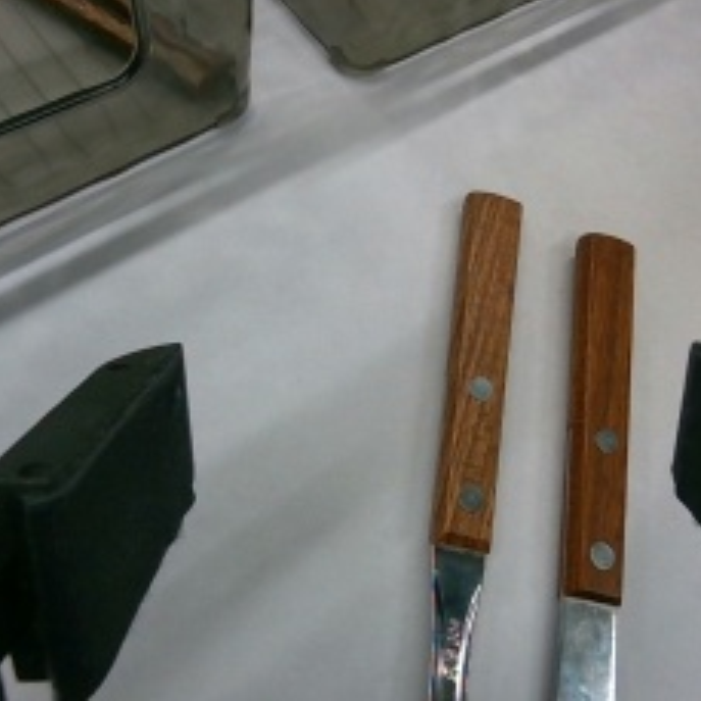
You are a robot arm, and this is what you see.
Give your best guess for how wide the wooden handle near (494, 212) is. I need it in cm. 1.4
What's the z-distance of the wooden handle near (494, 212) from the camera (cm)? 18.4
